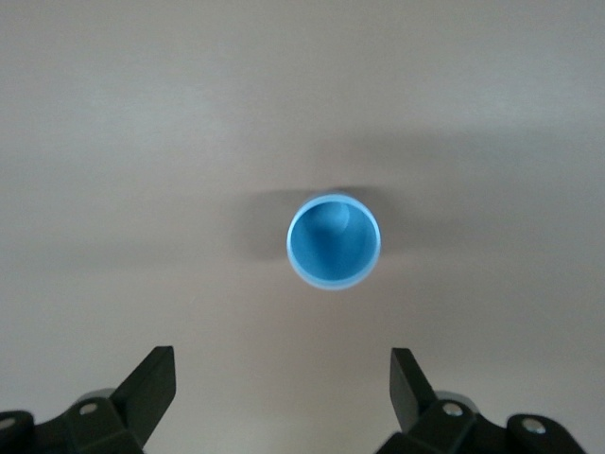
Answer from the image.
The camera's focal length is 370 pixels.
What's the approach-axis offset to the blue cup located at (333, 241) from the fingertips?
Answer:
approx. 23.3 cm
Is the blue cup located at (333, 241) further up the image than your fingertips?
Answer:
yes
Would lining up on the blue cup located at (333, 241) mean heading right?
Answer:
yes
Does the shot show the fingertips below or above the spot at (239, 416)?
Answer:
above
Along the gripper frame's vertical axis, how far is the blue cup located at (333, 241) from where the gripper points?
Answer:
3.1 cm up
